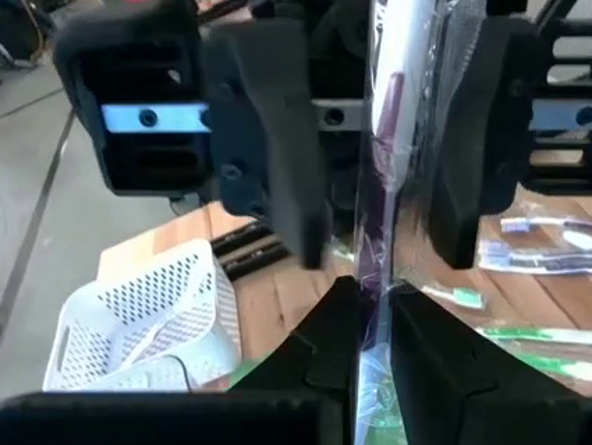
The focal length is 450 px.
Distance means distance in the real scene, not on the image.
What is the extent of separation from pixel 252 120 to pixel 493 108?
0.07 metres

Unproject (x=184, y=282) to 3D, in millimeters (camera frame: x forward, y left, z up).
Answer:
(577, 138, -75)

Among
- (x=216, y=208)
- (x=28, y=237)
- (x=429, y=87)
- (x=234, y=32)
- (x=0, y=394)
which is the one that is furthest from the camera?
(x=28, y=237)

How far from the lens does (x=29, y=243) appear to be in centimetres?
271.8

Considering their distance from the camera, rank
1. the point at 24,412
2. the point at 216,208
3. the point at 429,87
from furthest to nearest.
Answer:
the point at 216,208 → the point at 429,87 → the point at 24,412

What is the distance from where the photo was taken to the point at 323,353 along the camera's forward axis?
0.07 m

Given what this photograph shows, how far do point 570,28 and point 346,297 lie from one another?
0.11m

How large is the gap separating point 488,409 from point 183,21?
5.65 inches

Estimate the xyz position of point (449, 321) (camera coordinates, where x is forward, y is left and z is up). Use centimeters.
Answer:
(8.0, -2.8, -1.8)

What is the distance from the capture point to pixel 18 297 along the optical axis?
7.778 ft

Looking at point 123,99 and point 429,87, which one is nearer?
point 429,87

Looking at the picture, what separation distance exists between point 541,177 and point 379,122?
0.331ft

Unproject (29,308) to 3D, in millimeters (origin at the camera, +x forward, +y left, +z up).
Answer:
(2269, 1276, -418)

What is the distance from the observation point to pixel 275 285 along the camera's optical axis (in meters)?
0.57

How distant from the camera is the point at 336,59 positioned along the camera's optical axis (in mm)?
156

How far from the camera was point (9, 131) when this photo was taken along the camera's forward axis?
4.21m

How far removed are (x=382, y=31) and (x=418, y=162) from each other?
0.03 meters

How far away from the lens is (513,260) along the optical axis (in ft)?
1.51

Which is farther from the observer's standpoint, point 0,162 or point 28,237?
point 0,162

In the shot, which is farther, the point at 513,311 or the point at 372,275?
the point at 513,311

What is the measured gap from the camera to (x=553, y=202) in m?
0.49

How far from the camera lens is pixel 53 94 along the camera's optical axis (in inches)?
178.18

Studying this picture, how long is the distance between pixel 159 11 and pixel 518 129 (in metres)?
0.12
